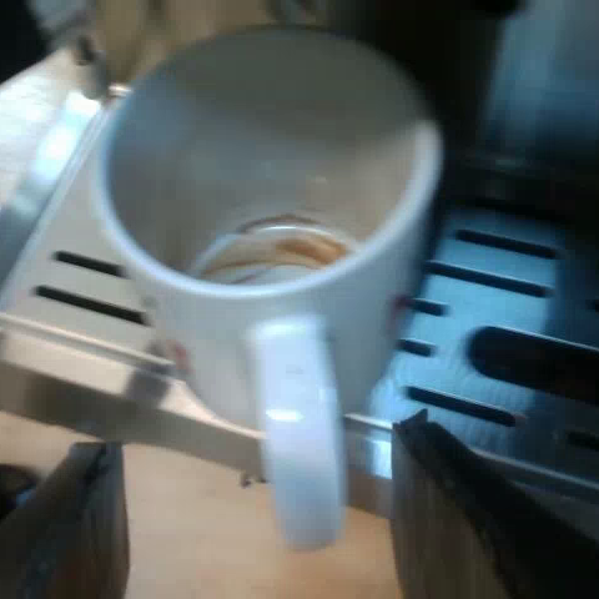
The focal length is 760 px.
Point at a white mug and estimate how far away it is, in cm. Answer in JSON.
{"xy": [270, 162], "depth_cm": 22.2}
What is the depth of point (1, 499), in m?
0.287
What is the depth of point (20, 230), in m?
0.299
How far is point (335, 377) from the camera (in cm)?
21.1
